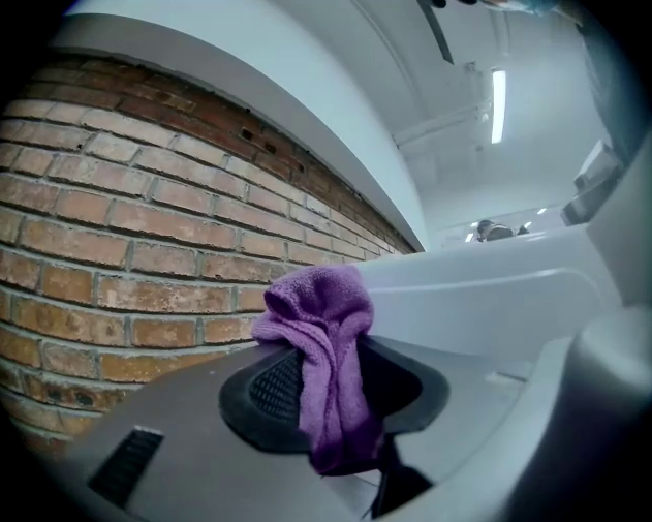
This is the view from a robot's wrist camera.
How far back from the lens is point x=254, y=169?

about 33.6 centimeters

For this photo, is point x=298, y=276 or point x=279, y=219 closer to the camera?

point x=298, y=276

How far would I have to move to get from point x=254, y=169 to point x=279, y=219 in a straight line?

about 14.4 centimeters

Is point x=349, y=316 set back farther from the camera than point x=339, y=251? Reply YES or NO.

NO

Tell me the distance from the viewpoint to point x=323, y=366.

about 8.7 centimeters

Less than 570 centimeters from the camera: is that where point x=433, y=185 is? Reply YES or NO.

YES

